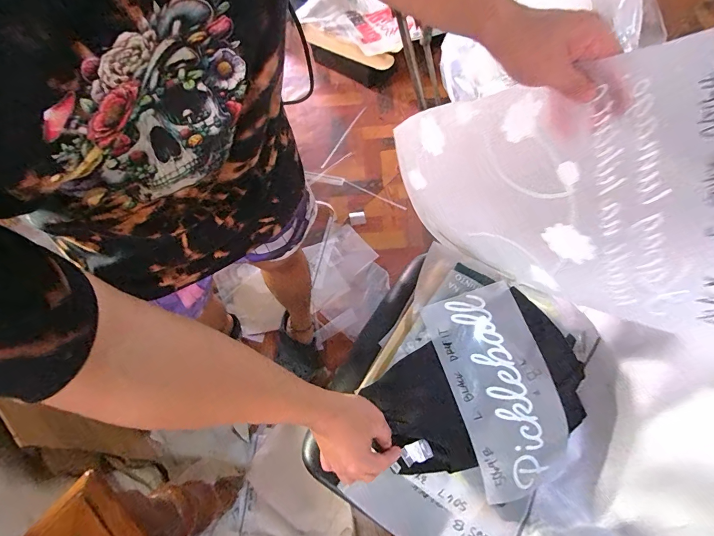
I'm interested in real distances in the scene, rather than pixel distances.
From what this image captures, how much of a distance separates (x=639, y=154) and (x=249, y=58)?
35.7 cm

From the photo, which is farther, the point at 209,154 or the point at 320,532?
the point at 320,532

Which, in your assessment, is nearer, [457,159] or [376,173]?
[457,159]

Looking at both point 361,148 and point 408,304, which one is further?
point 361,148

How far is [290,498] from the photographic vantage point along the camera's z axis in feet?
3.177

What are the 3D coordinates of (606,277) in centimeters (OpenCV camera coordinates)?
(29.1, 1.1, 42.0)

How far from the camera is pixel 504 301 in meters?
0.547

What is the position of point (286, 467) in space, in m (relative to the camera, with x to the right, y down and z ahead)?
(-0.195, 0.552, 1.000)

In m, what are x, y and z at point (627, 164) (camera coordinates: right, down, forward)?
(0.265, -0.101, 0.353)

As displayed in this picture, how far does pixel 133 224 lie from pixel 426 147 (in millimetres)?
419

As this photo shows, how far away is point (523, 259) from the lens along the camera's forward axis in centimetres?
51.7

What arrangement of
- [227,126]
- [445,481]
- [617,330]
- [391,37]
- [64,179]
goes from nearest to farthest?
1. [64,179]
2. [227,126]
3. [445,481]
4. [617,330]
5. [391,37]

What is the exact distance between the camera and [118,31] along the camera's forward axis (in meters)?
0.174

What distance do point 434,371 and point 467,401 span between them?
0.058 meters

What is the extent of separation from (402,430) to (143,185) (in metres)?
0.426

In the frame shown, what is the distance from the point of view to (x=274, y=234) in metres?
0.605

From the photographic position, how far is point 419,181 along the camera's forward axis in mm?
609

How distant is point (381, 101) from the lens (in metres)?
1.571

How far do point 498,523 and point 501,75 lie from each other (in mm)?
1258

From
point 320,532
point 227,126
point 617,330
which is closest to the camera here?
point 227,126

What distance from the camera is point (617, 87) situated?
1.084 ft

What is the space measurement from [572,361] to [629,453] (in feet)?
0.431

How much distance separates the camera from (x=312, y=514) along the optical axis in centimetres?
94.6
